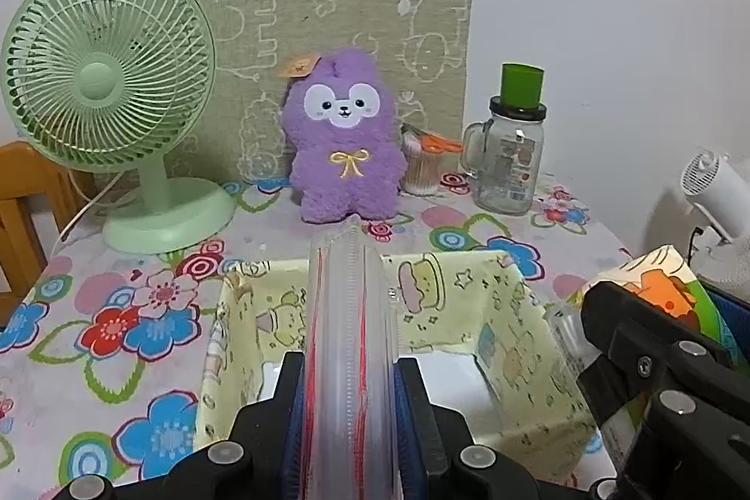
What is the distance between the camera and the green cap? (in meters) A rough figure will do. Tell me briefly.
Roughly 0.48 metres from the viewpoint.
How wide must the gripper open to fit around the purple plush toy? (in meters) A rough figure will do. Tell me briefly.
0.12 metres or so.
Estimate the distance between the camera and the yellow cartoon-lined box. (in meters) A rough figure will do. Tell me briefly.
Close to 0.32 metres.
camera to the green desk fan distance pls
(in meters) A rough figure will do. Tell me briefly.
I'd say 0.33 metres.
